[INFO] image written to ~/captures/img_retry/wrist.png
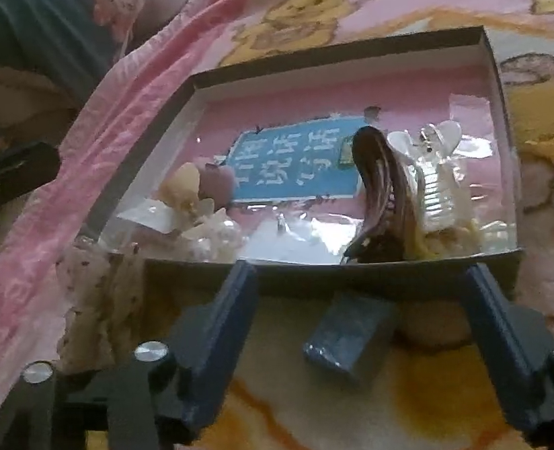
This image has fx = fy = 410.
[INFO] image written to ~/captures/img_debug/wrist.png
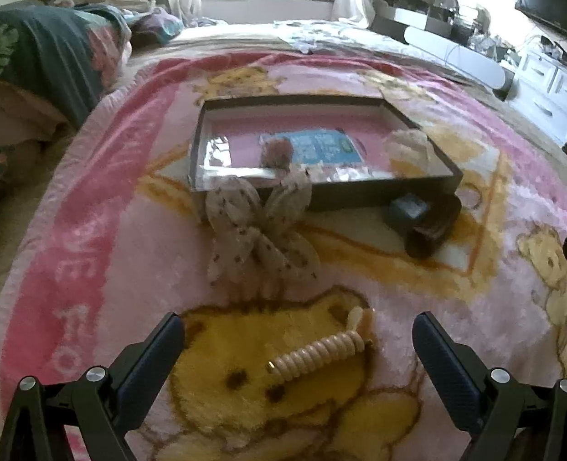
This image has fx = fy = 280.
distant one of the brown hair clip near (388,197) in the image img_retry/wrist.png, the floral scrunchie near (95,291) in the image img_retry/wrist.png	the floral scrunchie
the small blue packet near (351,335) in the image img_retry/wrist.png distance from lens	18.4 centimeters
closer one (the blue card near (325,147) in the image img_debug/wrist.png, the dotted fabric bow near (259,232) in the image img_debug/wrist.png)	the dotted fabric bow
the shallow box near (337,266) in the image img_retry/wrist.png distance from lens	19.2 centimeters
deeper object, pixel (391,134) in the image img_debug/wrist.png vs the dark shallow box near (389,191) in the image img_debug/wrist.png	pixel (391,134) in the image img_debug/wrist.png
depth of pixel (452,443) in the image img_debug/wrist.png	13.0 centimeters
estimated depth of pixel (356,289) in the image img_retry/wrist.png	20.1 centimeters
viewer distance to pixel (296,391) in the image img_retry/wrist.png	19.8 centimeters
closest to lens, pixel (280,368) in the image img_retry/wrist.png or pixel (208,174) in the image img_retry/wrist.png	pixel (280,368) in the image img_retry/wrist.png
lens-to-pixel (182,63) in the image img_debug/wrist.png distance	56.8 centimeters
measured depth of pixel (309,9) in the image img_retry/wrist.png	50.8 centimeters
